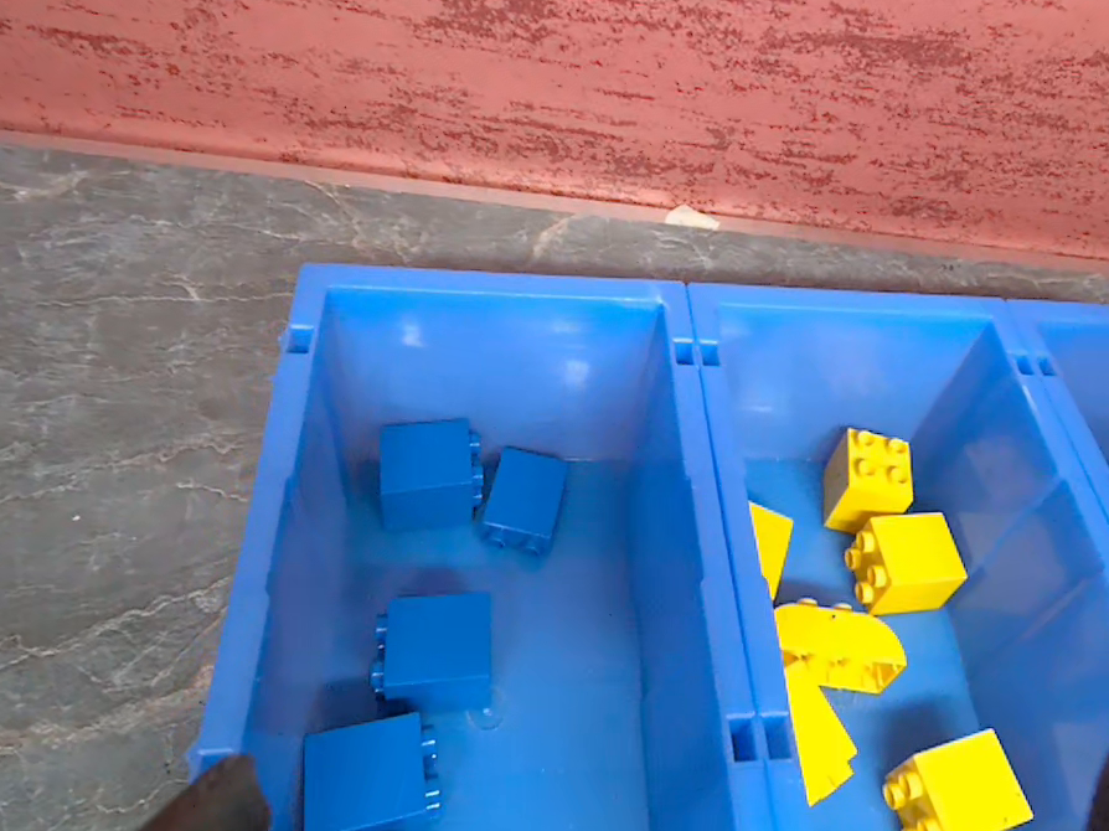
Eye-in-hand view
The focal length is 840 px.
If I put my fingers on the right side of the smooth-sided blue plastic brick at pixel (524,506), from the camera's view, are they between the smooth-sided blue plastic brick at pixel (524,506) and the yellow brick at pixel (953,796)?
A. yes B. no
A
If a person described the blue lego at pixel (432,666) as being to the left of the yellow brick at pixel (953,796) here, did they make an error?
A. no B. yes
A
